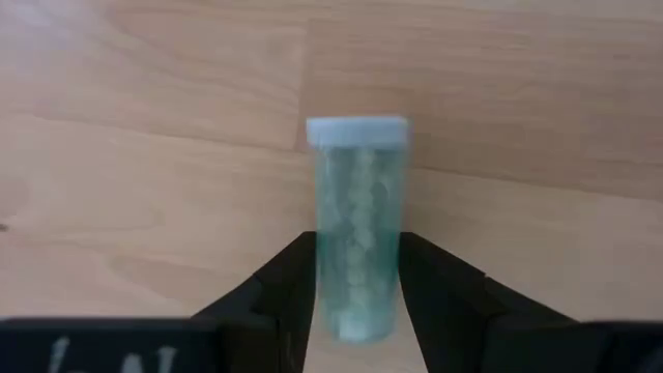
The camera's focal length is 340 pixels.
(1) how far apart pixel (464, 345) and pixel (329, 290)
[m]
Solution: Approx. 0.048 m
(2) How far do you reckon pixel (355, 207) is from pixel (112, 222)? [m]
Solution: Approx. 0.091 m
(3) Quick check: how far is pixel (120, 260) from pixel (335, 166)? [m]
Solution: Approx. 0.091 m
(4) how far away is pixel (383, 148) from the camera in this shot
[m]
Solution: Approx. 0.097 m
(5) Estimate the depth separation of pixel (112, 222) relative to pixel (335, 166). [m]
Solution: Approx. 0.024 m
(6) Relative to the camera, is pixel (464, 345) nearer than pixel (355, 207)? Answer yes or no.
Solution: Yes
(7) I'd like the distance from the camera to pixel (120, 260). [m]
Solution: Approx. 0.126 m
